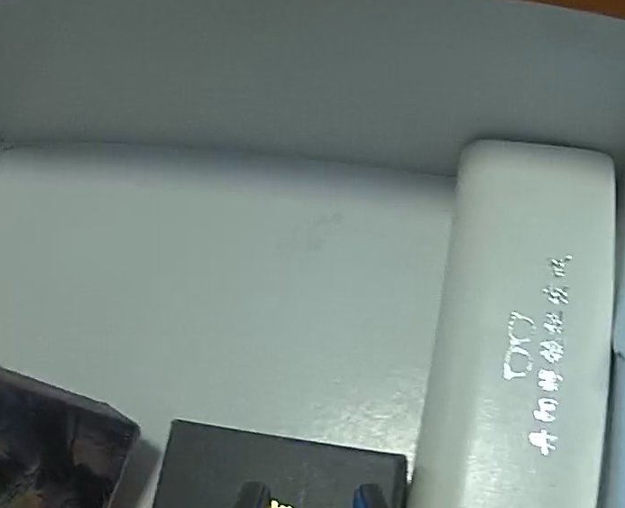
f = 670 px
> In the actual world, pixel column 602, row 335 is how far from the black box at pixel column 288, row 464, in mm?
107mm
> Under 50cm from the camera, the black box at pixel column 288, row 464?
yes
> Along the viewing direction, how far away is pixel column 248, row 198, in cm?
28.3cm
